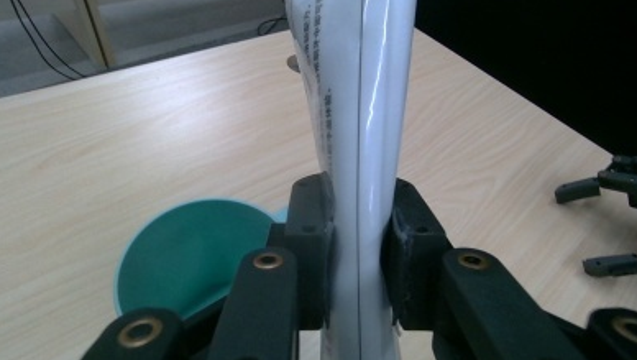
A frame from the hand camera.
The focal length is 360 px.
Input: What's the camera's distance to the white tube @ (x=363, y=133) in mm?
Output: Roughly 80mm
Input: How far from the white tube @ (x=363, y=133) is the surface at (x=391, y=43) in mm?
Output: Roughly 20mm
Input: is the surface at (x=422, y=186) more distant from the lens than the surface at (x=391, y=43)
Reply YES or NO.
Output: YES
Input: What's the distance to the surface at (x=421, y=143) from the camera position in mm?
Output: Roughly 418mm
